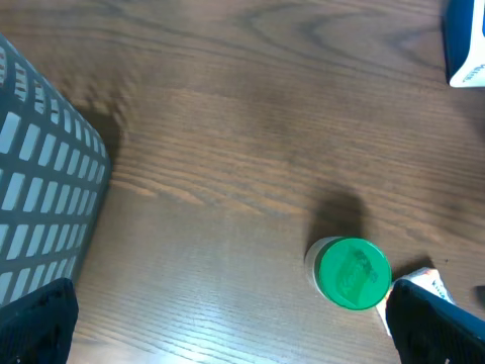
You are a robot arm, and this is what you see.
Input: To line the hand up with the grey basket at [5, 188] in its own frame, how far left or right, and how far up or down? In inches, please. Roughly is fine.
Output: 6in left / 1in down.
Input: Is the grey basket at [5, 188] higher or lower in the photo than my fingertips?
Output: Higher.
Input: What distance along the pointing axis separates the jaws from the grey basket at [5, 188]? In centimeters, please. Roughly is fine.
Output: 12cm.
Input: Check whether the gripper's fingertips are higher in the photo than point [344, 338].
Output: Yes.
